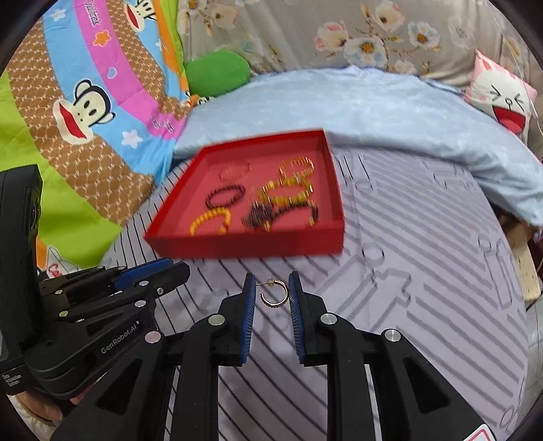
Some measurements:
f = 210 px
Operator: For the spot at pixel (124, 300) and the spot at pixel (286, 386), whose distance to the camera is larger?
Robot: The spot at pixel (286, 386).
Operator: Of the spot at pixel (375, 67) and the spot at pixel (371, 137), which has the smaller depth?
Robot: The spot at pixel (371, 137).
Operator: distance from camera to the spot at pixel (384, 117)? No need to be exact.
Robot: 38 cm.
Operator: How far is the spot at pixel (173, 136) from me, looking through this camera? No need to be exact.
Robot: 49 cm.
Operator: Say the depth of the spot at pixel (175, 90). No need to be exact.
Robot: 62 cm.
